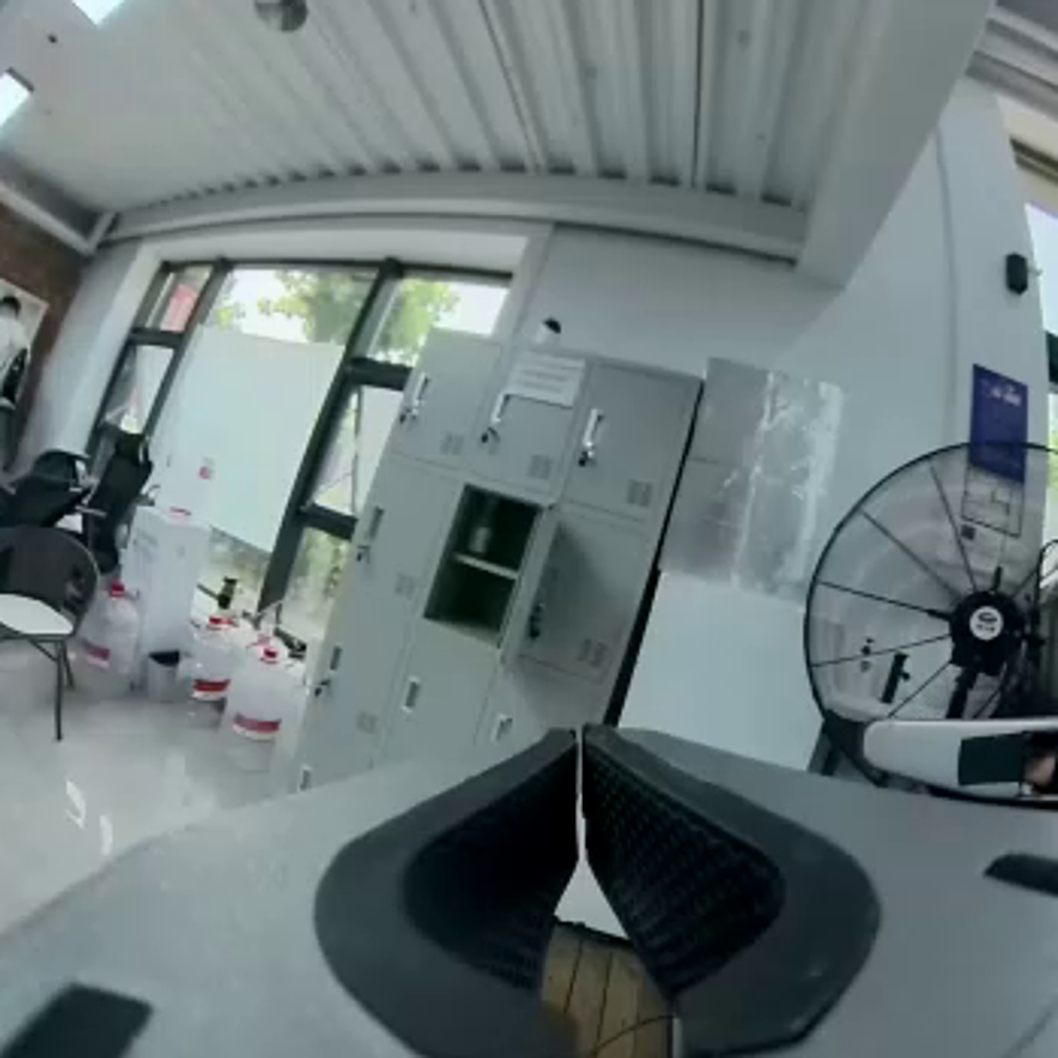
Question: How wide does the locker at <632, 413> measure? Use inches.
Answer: About 11.6 in.

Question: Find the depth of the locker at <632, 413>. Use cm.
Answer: 126.3 cm, roughly.

